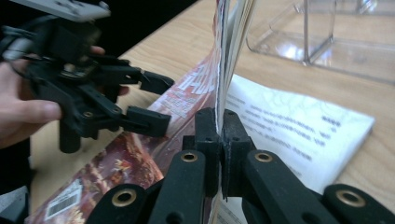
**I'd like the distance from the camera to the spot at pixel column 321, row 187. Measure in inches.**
5.1 in

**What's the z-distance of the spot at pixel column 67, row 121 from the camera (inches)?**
6.8 in

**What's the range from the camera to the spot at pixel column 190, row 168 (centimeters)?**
6.4 cm

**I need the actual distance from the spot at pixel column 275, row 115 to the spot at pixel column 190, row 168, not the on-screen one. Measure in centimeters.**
12.4 cm

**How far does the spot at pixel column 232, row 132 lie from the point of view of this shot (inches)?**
3.3 in

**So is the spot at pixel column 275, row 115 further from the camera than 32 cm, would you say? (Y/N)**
N

